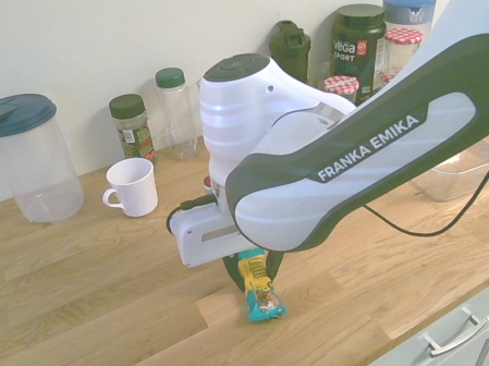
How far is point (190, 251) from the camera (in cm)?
53.1
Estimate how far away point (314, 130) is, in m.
0.38
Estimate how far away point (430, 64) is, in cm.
26.2
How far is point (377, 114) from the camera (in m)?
0.28
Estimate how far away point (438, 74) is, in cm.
25.7
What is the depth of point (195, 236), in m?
0.52
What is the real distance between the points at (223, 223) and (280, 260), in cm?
13.6
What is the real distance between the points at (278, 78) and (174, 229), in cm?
22.6
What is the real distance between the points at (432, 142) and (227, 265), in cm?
37.0
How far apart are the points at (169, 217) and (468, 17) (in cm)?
36.9
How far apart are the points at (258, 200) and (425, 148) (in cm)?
13.2
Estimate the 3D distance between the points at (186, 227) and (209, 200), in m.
0.04
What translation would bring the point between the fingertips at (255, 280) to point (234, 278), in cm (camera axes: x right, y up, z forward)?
-2.9, 1.2, -3.9
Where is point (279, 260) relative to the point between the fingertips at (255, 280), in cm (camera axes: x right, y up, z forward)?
3.5, 3.4, -2.5
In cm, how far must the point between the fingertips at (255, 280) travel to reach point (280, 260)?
5.5
